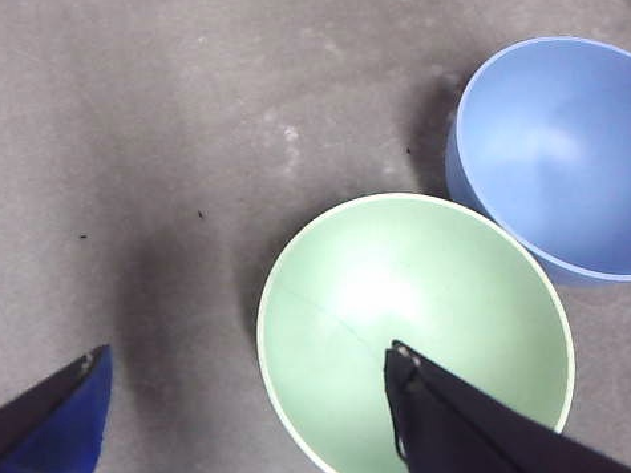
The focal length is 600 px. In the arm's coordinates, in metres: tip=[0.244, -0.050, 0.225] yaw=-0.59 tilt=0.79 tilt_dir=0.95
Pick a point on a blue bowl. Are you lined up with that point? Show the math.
Blue bowl: pixel (566, 154)
Spot straight below the gripper: (241, 457)
Offset right in the picture ≈ 0.216 m
Offset up in the picture ≈ 0.188 m
Picture right, in the arm's axes = (cos(yaw), sin(yaw)) = (cos(-0.59), sin(-0.59)) = (0.831, -0.556)
Picture up, in the arm's axes = (-sin(yaw), cos(yaw)) = (0.556, 0.831)
Move = offset right × picture right + offset up × picture up = 0.216 × (0.831, -0.556) + 0.188 × (0.556, 0.831) = (0.284, 0.036) m
New position = tip + move = (0.244, -0.050) + (0.284, 0.036) = (0.528, -0.014) m
Distance to move = √(0.284² + 0.036²) = 0.286 m
Lined up (within 0.02 m)? 0.286 ≥ 0.02, so no
